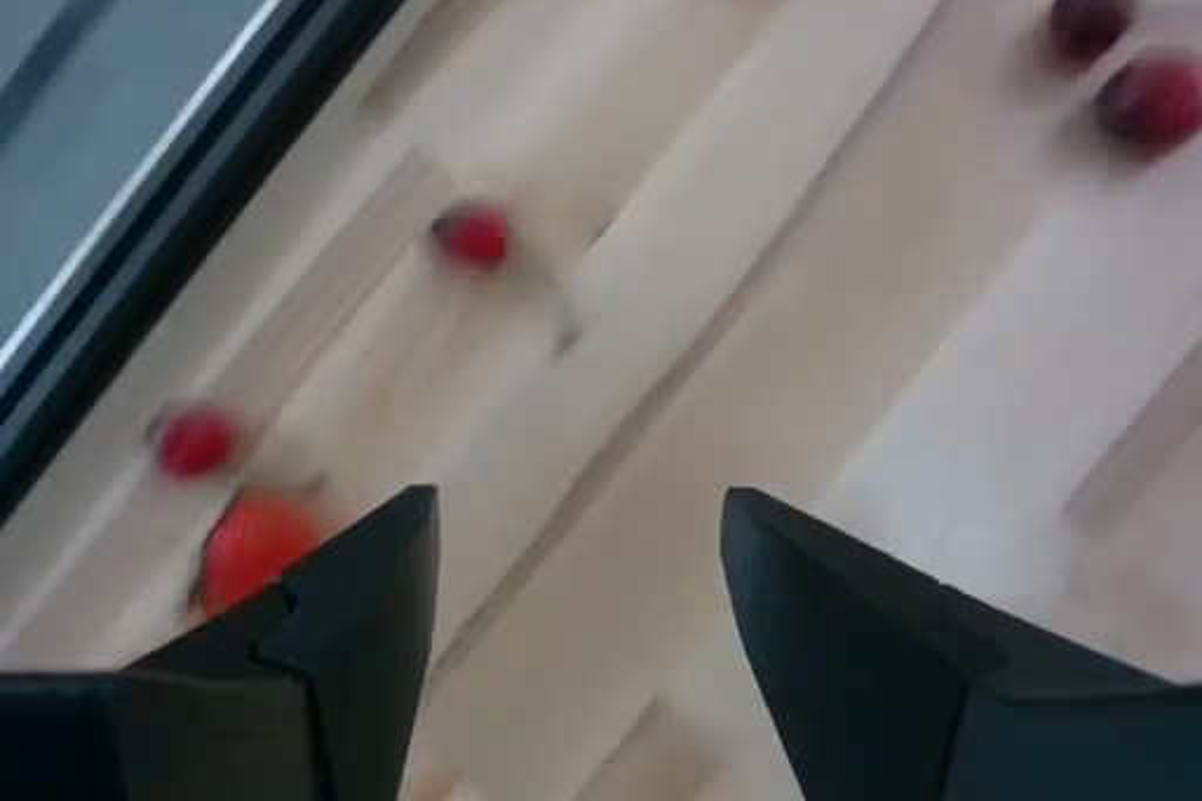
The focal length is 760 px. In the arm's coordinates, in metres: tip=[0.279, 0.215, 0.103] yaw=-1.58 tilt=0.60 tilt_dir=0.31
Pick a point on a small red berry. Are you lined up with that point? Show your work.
Small red berry: at (1156, 104)
Where the gripper would land if it went straight down: (631, 536)
Gap right in the picture ≈ 0.124 m
Gap up in the picture ≈ 0.096 m
Picture right, in the arm's axes = (cos(yaw), sin(yaw)) = (cos(-1.58), sin(-1.58)) = (-0.009, -1.000)
Picture up, in the arm's axes = (-sin(yaw), cos(yaw)) = (1.000, -0.009)
Move = gap right × picture right + gap up × picture up = 0.124 × (-0.009, -1.000) + 0.096 × (1.000, -0.009) = (0.095, -0.125) m
Goal = tip + move = (0.279, 0.215) + (0.095, -0.125) = (0.374, 0.090) m
Length of the move = √(0.095² + (-0.125)²) = 0.157 m
Lined up (within 0.02 m)? 0.157 ≥ 0.02, so no
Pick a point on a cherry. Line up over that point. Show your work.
Cherry: at (196, 433)
Where the gripper would land if it went straight down: (631, 536)
Gap right in the picture ≈ -0.120 m
Gap up in the picture ≈ 0.029 m
Picture right, in the arm's axes = (cos(yaw), sin(yaw)) = (cos(-1.58), sin(-1.58)) = (-0.009, -1.000)
Picture up, in the arm's axes = (-sin(yaw), cos(yaw)) = (1.000, -0.009)
Move = gap right × picture right + gap up × picture up = -0.120 × (-0.009, -1.000) + 0.029 × (1.000, -0.009) = (0.030, 0.120) m
Goal = tip + move = (0.279, 0.215) + (0.030, 0.120) = (0.309, 0.335) m
Length of the move = √(0.030² + 0.120²) = 0.124 m
Lined up before moving (within 0.02 m)? 0.124 ≥ 0.02, so no
